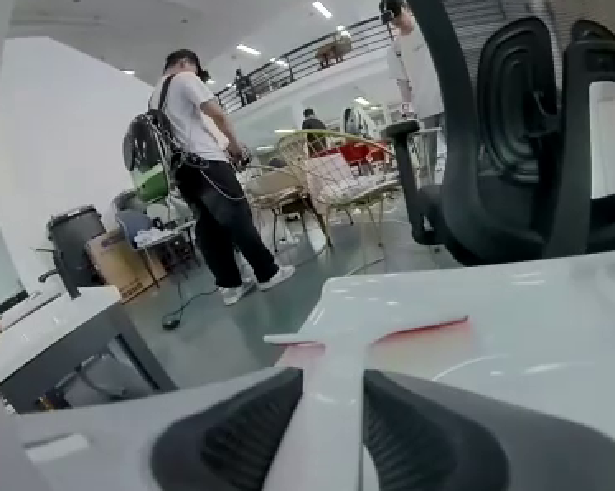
Give the depth of the surface at x=279, y=422 relative to the camera.
=> 9.7cm.
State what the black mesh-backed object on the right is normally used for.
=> It is an office chair, normally used for sitting at a desk.
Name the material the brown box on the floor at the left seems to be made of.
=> Cardboard.
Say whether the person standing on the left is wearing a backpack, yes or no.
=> Yes, the person on the left is wearing a backpack.
From this vantage point, how far off is the counter at x=554, y=341?
=> 11.2cm.
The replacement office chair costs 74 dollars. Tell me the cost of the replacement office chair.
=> The replacement office chair costs 74 dollars.
